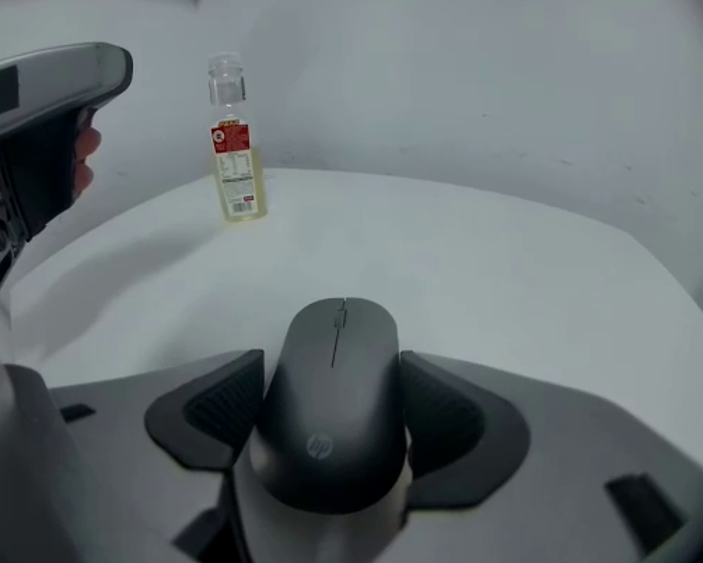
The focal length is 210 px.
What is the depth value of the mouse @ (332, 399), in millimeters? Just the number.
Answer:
76
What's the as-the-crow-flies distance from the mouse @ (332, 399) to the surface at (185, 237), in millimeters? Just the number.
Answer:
283
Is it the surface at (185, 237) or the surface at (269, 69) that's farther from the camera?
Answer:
surface at (269, 69)
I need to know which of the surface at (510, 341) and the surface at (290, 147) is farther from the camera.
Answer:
surface at (290, 147)
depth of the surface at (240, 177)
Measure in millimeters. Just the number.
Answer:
212
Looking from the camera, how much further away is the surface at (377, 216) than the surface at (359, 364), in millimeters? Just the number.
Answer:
209
